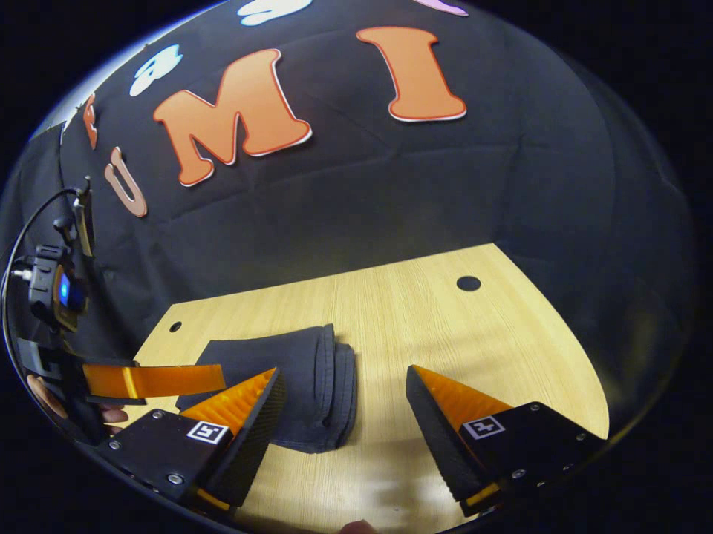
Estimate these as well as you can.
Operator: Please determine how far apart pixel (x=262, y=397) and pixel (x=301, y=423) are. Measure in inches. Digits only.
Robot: 8.8
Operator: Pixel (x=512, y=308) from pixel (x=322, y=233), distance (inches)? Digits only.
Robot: 17.4
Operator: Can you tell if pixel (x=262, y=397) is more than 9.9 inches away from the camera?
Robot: no
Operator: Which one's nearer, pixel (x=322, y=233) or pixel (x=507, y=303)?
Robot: pixel (x=507, y=303)
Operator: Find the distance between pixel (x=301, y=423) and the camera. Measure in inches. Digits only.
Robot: 9.9
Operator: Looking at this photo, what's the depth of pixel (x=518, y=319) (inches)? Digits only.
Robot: 13.9
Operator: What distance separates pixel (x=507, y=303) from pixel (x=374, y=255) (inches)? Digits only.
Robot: 13.2
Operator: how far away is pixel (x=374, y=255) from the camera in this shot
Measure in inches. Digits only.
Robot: 23.0
